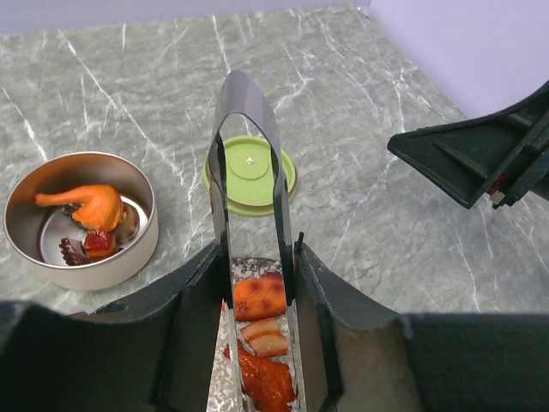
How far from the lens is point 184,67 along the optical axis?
1.625 ft

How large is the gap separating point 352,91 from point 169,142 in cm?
31.5

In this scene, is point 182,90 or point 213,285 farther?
point 182,90

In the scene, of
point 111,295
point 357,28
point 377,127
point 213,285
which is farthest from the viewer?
point 357,28

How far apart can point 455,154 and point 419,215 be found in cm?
21.8

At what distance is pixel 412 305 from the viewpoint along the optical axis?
0.37 metres

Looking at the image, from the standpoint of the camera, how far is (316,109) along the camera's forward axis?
0.51 meters

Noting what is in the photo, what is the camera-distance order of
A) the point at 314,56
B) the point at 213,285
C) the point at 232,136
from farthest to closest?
1. the point at 314,56
2. the point at 232,136
3. the point at 213,285

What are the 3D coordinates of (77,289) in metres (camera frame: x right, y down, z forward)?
(-0.173, 0.072, 0.295)

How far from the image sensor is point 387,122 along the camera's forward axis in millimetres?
530

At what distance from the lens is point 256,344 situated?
29.6 cm

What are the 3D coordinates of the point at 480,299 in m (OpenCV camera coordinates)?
(0.245, 0.109, 0.393)

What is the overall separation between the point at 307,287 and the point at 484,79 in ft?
2.19

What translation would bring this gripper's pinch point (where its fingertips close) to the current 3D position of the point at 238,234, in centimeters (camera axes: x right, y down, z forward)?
(-3.2, 1.2, 22.1)

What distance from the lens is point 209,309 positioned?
0.11m

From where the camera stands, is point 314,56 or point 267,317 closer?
point 267,317

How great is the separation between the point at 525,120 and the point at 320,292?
207 millimetres

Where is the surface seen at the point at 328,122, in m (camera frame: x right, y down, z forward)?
(0.081, -0.128, 0.499)

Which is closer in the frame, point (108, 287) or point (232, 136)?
point (108, 287)

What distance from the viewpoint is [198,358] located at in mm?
96

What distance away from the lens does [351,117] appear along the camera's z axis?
1.696 feet

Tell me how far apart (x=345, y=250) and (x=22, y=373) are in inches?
14.66

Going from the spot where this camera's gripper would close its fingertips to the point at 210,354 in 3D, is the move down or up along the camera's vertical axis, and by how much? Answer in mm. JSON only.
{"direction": "down", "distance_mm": 32}

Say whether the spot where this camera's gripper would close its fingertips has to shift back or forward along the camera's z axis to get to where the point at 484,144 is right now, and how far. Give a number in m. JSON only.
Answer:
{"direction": "forward", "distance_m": 0.081}

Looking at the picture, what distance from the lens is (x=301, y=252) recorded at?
125 millimetres

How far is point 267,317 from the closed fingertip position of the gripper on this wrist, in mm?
181

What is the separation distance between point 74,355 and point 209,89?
18.98 inches
